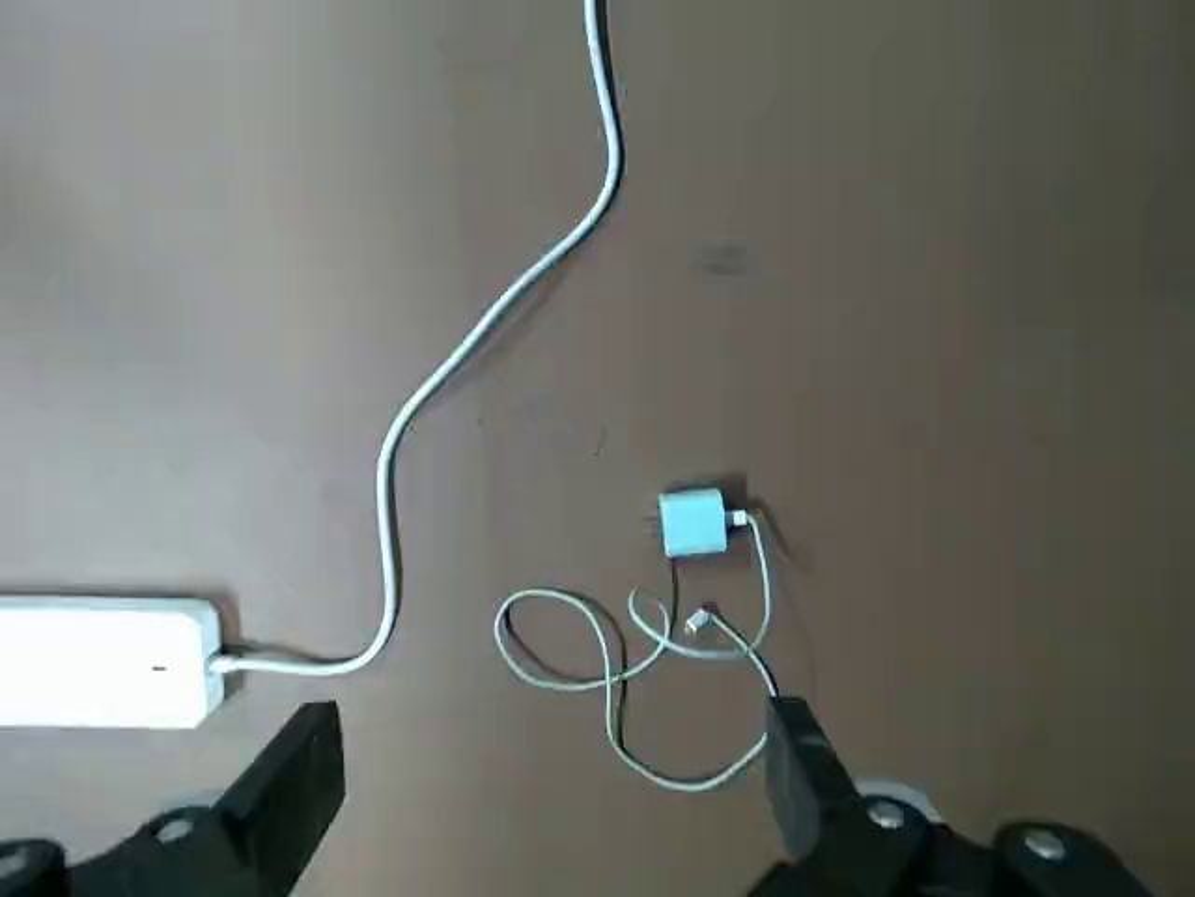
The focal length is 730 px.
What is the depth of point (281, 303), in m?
0.490
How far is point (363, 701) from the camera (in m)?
0.542
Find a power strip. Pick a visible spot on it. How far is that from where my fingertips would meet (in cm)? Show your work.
Where the fingertips would meet: pixel (560, 705), depth ≈ 15.6 cm
Power strip: pixel (88, 662), depth ≈ 50.5 cm
Ahead = object depth − fingertip depth = 50.5 − 15.6 = 34.9 cm
Right of the fingertips ≈ -35.1 cm
Down from the fingertips ≈ 9.4 cm
Distance = √(ahead² + right² + down²) = √(34.9² + (-35.1)² + 9.4²) = 50.4 cm
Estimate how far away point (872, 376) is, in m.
0.500
